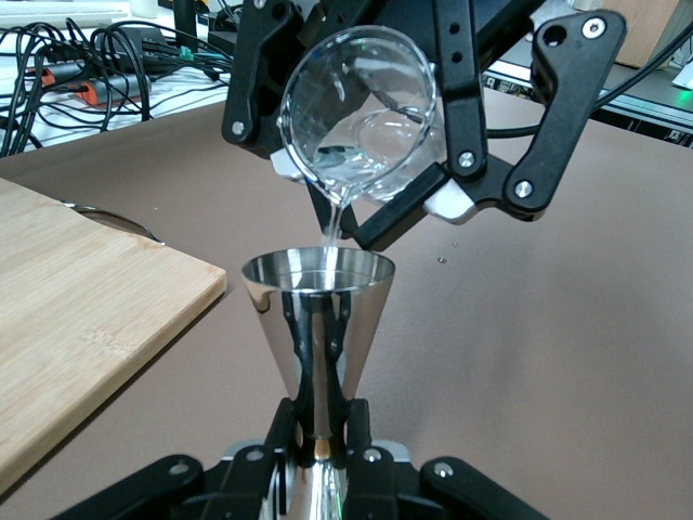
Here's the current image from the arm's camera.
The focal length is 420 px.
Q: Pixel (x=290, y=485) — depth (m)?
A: About 0.14 meters
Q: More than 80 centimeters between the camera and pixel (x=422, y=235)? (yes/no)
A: No
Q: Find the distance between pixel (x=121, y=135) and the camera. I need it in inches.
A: About 20 inches
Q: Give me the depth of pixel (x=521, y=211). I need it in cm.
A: About 16 centimeters
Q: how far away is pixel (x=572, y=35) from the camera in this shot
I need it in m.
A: About 0.15 meters
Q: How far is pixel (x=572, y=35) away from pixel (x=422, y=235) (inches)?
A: About 12 inches
